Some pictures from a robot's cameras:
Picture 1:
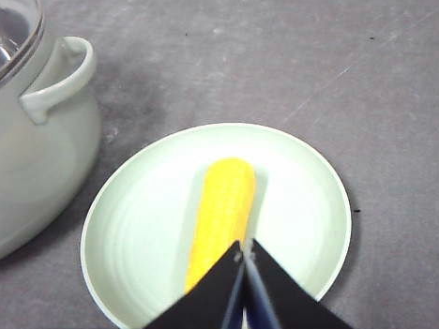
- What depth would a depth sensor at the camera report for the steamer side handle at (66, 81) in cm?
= 28.9
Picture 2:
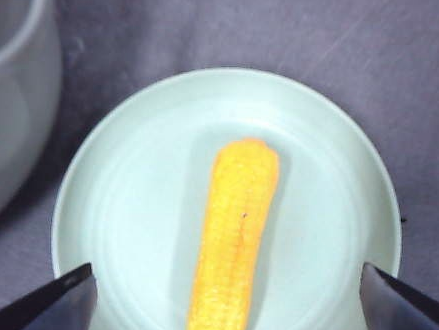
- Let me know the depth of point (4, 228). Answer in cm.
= 29.3
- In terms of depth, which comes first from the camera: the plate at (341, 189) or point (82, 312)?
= point (82, 312)
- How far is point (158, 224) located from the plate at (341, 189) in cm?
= 11.8
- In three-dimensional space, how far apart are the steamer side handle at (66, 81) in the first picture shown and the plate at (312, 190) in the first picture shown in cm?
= 19.9
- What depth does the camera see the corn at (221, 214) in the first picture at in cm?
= 30.0
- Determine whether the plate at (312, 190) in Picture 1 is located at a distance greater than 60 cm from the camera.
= No.
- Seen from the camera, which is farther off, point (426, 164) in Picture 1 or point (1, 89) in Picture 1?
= point (426, 164) in Picture 1
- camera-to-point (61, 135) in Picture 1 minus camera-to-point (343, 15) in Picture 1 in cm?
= -19.6
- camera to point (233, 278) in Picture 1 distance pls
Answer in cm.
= 10.3
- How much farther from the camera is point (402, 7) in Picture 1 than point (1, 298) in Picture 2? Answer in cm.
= 23.2
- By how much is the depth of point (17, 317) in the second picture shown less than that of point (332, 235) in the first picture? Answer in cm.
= 21.2
